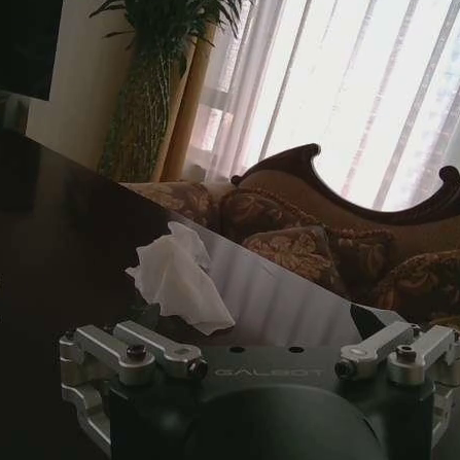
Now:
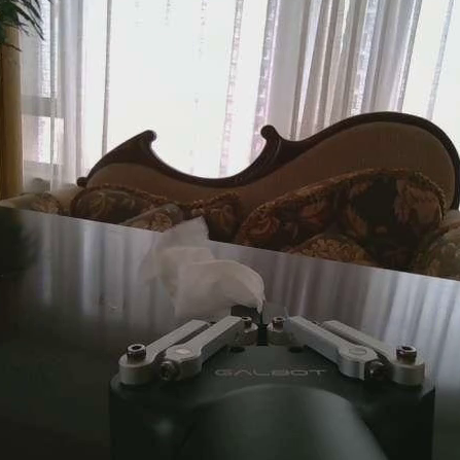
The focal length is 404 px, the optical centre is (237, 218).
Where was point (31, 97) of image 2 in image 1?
[211, 89]
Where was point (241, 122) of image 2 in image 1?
[413, 156]
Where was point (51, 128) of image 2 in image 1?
[221, 121]
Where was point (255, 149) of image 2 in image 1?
[426, 189]
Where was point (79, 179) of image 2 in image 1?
[234, 177]
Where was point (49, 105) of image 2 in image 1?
[225, 99]
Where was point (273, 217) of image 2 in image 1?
[431, 273]
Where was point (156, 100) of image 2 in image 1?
[328, 113]
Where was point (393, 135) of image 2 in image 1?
out of view
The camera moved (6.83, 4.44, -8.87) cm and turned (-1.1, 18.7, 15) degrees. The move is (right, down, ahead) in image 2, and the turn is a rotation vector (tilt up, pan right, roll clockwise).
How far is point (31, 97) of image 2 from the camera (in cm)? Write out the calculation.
In image 1: (211, 89)
Lens distortion: small
Corrected for the turn = (211, 89) rotated by (1.1, -18.7, -15) degrees = (33, 99)
Disparity in x = 33 - 31 = 2 px, too small to triangulate
Depth by eye ≈ 255.6 cm
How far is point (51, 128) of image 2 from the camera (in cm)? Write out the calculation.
In image 1: (221, 121)
Lens distortion: small
Corrected for the turn = (221, 121) rotated by (1.1, -18.7, -15) degrees = (54, 131)
Disparity in x = 54 - 51 = 3 px, too small to triangulate
Depth by eye ≈ 255.5 cm
